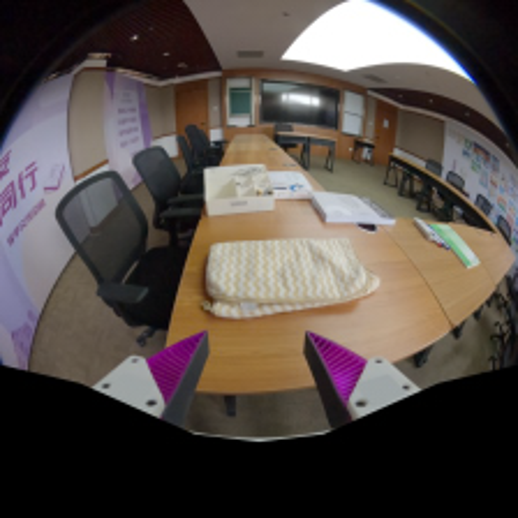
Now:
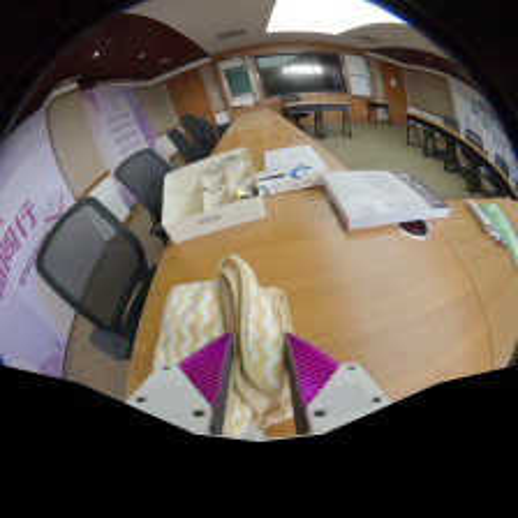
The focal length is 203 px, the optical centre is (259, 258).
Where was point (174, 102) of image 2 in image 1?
[176, 109]
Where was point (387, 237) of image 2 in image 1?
[349, 229]
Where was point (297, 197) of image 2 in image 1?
[293, 203]
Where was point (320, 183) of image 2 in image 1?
[309, 197]
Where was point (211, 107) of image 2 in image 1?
[208, 121]
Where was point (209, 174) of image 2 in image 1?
[239, 175]
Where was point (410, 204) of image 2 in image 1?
[366, 214]
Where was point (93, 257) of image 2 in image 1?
[108, 223]
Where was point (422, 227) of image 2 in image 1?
[372, 227]
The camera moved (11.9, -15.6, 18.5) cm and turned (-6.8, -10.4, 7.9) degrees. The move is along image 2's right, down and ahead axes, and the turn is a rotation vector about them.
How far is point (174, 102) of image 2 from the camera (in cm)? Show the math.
In image 1: (176, 109)
Lens distortion: too large to triangulate
Depth: about 375.2 cm
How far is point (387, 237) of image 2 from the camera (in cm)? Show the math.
In image 1: (349, 229)
Lens distortion: too large to triangulate
Depth: about 30.7 cm
